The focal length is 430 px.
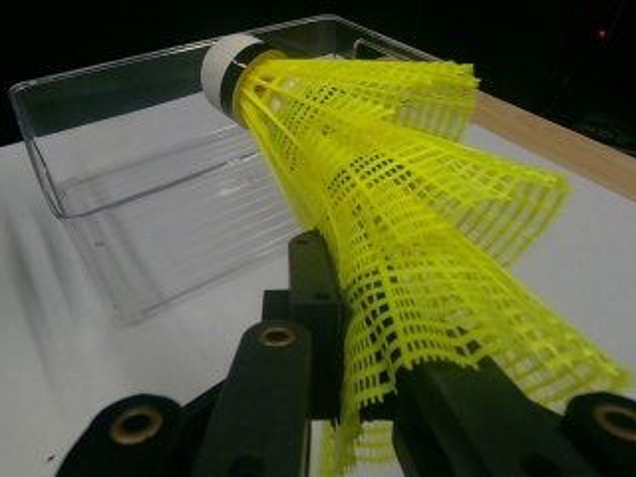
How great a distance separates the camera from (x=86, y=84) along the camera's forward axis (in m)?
0.283

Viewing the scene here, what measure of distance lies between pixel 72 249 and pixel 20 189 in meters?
0.088

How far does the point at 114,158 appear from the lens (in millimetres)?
339

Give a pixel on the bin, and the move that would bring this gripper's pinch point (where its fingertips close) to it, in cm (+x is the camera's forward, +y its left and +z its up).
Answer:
[72,158], offset (22.5, 20.1, 7.2)

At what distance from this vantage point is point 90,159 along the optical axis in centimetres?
33.6

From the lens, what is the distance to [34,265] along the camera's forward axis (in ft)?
0.837

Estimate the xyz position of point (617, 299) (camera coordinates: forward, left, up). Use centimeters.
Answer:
(25.2, -16.9, -3.4)

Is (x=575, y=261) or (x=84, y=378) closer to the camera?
(x=84, y=378)

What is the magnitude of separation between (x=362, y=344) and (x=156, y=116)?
0.373 m

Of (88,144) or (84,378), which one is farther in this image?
(88,144)

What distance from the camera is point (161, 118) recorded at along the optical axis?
0.387 metres

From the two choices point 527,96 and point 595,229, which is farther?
point 527,96

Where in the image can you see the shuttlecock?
(402, 199)

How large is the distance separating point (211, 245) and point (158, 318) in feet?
0.197

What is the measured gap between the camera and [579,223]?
0.970 ft

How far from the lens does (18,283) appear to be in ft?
0.805

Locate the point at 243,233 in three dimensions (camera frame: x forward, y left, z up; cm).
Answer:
(28.1, 4.9, 0.3)

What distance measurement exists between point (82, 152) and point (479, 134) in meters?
0.335

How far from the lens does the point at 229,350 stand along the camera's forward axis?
0.219 m
